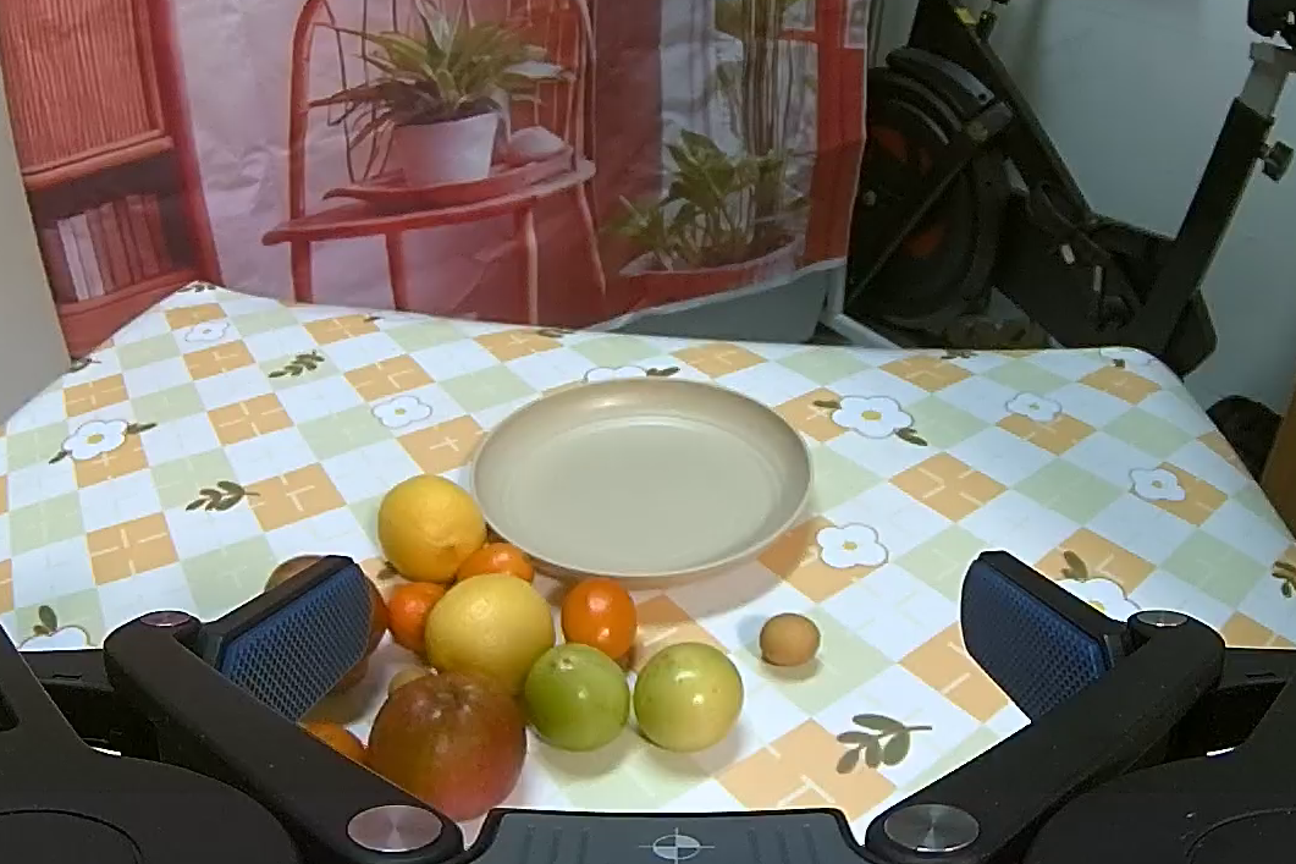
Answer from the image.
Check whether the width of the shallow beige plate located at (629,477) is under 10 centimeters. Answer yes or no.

No

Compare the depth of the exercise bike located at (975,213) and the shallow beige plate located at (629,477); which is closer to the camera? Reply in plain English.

Of the shallow beige plate located at (629,477) and the exercise bike located at (975,213), the one nearer the lens is the shallow beige plate.

